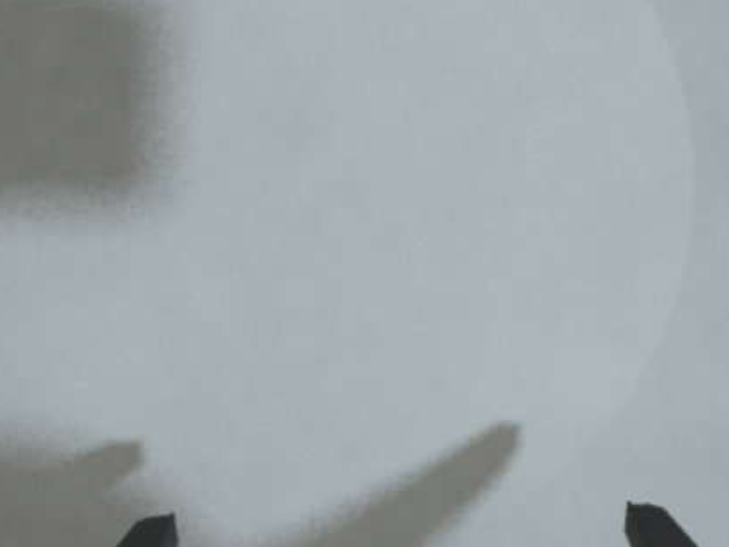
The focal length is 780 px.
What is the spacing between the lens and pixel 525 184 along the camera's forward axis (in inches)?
5.30

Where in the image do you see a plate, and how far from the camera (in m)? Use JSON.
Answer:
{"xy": [401, 232], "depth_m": 0.138}

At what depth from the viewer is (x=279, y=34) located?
0.124m

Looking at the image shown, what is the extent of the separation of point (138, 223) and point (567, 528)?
0.341 feet

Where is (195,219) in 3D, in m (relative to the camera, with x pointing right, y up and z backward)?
(-0.029, 0.009, -0.136)

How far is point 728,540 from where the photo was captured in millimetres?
153

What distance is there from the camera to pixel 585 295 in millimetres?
144

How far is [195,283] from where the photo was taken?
0.460 ft

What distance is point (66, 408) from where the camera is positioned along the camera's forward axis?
5.88 inches

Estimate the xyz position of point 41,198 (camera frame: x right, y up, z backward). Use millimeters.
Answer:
(-53, 13, -133)

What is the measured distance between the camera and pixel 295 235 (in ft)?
0.450

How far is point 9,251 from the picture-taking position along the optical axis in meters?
0.137
